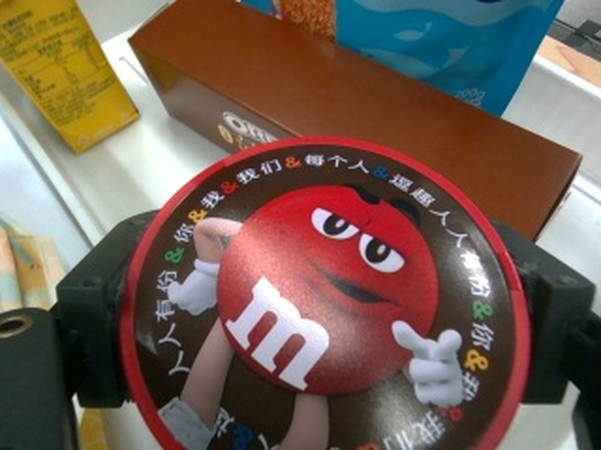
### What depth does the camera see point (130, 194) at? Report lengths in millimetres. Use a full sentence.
Point (130, 194) is at a depth of 208 millimetres.

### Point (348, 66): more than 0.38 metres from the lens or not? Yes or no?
No.

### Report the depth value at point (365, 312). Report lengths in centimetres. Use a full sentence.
In camera coordinates, point (365, 312) has a depth of 6.9 centimetres.

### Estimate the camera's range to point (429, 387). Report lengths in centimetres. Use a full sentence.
Point (429, 387) appears at a camera distance of 6.5 centimetres.

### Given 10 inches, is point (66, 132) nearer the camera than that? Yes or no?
Yes.

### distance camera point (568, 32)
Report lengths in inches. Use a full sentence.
Seen from the camera, point (568, 32) lies at a depth of 49.0 inches.

